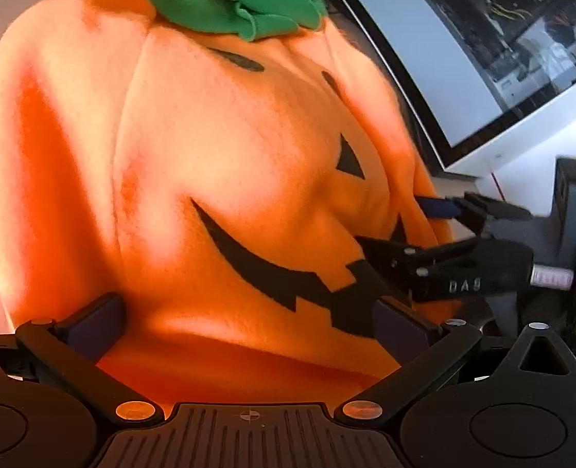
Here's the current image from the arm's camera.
### Tell which is farther away: the surface at (430, 51) or the surface at (462, 396). Answer in a sentence.
The surface at (430, 51) is further away.

### Quick one: depth of the surface at (28, 232)? Tell me briefly.
0.103 metres from the camera.

### What distance separates the surface at (553, 356) from the camera? Tell me briefly.
Close to 0.074 metres.

### Say the depth of the surface at (416, 0). Answer in a sentence.
It's about 0.432 metres away.

